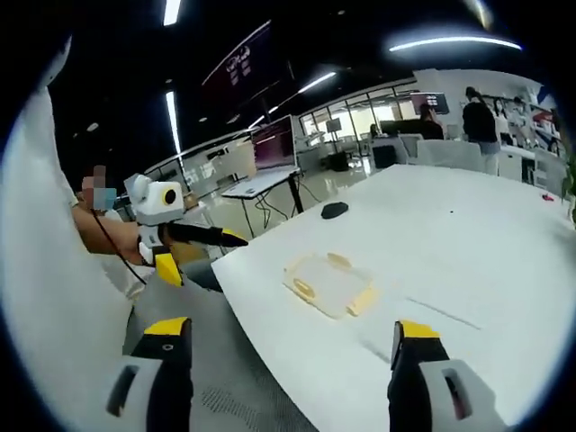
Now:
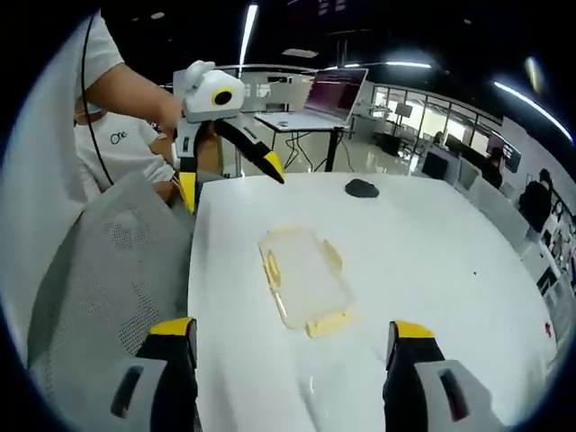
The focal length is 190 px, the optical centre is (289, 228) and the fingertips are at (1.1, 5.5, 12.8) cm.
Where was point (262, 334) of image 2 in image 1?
[320, 332]
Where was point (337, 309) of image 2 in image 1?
[363, 288]
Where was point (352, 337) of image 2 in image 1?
[384, 299]
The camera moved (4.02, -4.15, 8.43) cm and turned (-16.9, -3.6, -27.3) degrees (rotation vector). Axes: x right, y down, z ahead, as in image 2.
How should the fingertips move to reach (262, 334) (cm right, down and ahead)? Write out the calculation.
Same point in image 1: (320, 332)
Lens distortion: large, but it has little effect on this depth
Without the rotation = (320, 332) rotated by (16.9, 3.6, 27.3) degrees = (294, 275)
Disparity in y = 275 - 334 = -59 px
Pixels from centre = 275 - 228 = 47 px
Depth = (focal length * move down - pixels from centre * move ahead) / disparity = (190 * (-4.15) - 47 * 8.43) / (-59) = (-788.5 - 396.21) / (-59) = -1184.71 / (-59) = 20.1 cm
Right of the camera ≈ -3.2 cm
Down from the camera ≈ 12.7 cm
From the fingertips = (right, down, depth) - fingertips = (-3.2, 12.7, 20.1) - (1.1, 5.5, 12.8) = (-4.3, 7.2, 7.3) cm
Is that point where the fingertips would close? no
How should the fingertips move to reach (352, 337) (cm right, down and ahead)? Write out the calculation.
Same point in image 1: (384, 299)
Lens distortion: large, but it has little effect on this depth
Without the rotation = (384, 299) rotated by (16.9, 3.6, 27.3) degrees = (361, 278)
Disparity in y = 278 - 337 = -59 px
Pixels from centre = 278 - 228 = 50 px
Depth = (focal length * move down - pixels from centre * move ahead) / disparity = (190 * (-4.15) - 50 * 8.43) / (-59) = (-788.5 - 421.5) / (-59) = -1210 / (-59) = 20.5 cm
Right of the camera ≈ 8.1 cm
Down from the camera ≈ 14.0 cm
From the fingertips = (right, down, depth) - fingertips = (8.1, 14.0, 20.5) - (1.1, 5.5, 12.8) = (7.0, 8.5, 7.7) cm
Is that point where the fingertips would close? no
